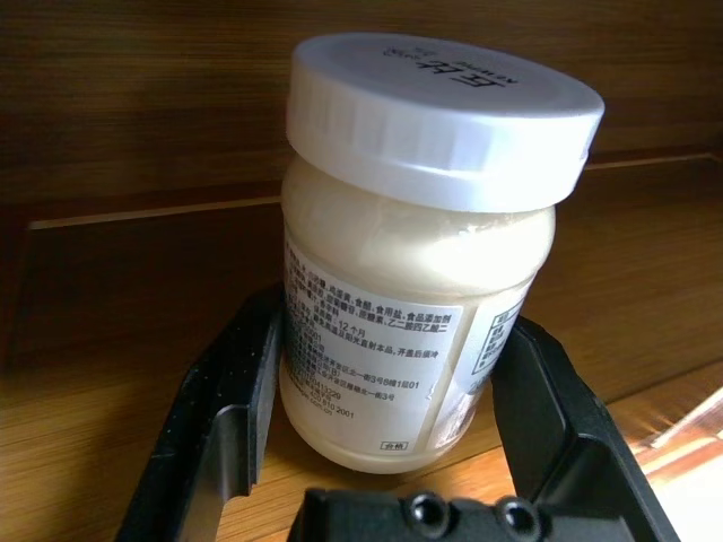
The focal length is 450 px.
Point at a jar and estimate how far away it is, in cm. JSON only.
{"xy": [441, 149], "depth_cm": 5.9}
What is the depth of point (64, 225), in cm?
17.1
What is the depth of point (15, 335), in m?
0.13
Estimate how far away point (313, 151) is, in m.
0.07
